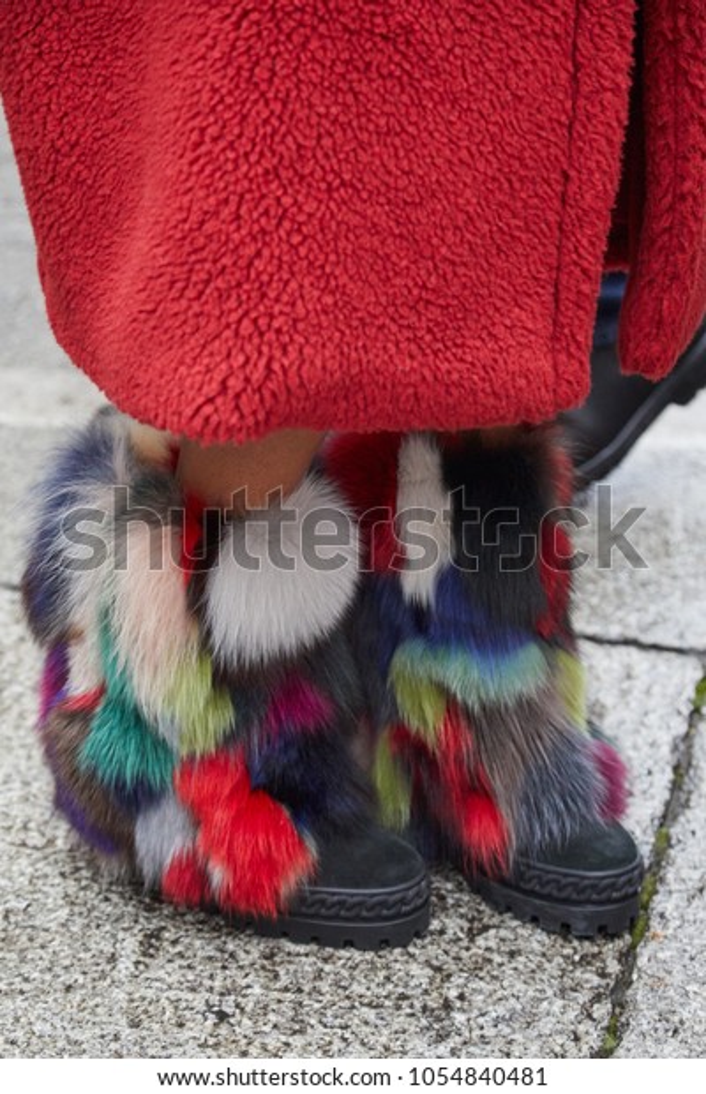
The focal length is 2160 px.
Operator: Ignore everything else; how wide is the multicolored fur boot at pixel <209, 697>? I need it in metres.
Robot: Approx. 0.22 m
Operator: Is the white fur tuft at pixel <277, 590> more than 0.2 m wide, edge to edge?
Robot: No
Operator: How do the turquoise fur patch at pixel <124, 733> and the multicolored fur boot at pixel <209, 697> compare in size? Which is bigger?
Robot: The multicolored fur boot
